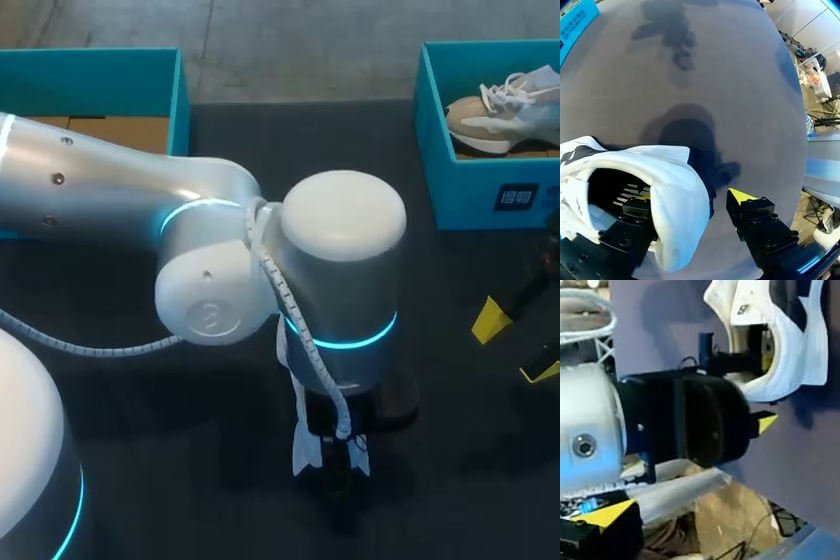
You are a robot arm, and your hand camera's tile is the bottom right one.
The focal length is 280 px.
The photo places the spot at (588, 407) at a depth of 6.9 in.
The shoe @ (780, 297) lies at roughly 9.8 in from the camera.
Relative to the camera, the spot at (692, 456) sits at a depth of 8.9 in.
